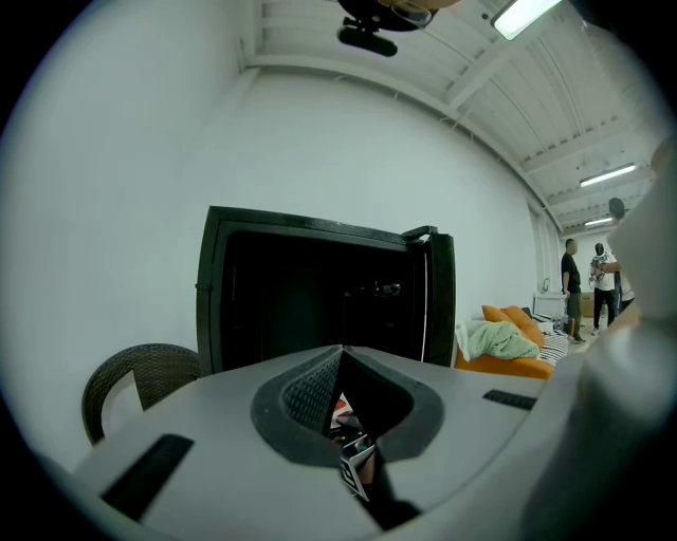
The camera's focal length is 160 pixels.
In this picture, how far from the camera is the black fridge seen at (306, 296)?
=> Approximately 20.5 inches.
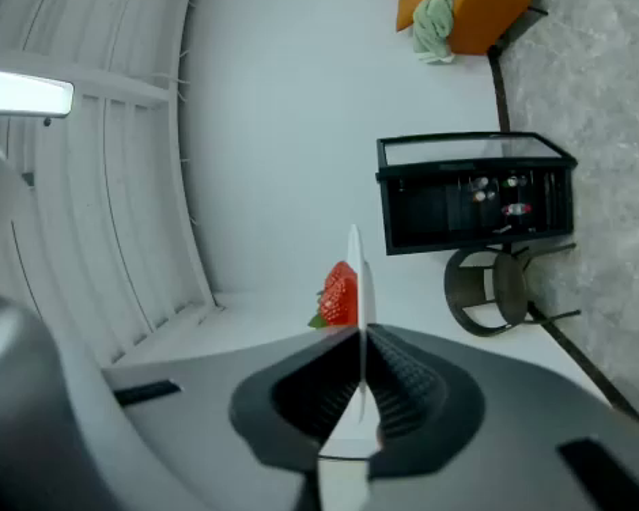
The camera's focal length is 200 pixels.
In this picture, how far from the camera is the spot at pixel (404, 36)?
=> Approximately 35.3 inches.
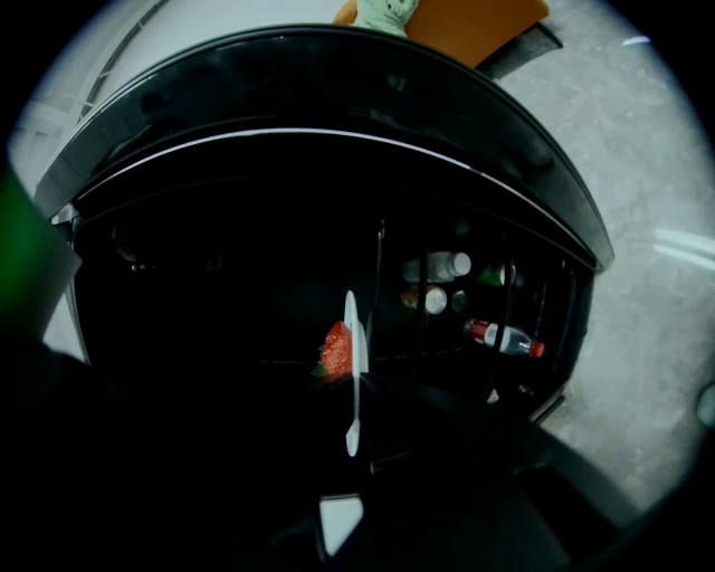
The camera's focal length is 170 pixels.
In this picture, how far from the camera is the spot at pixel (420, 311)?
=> Approximately 8.1 inches.
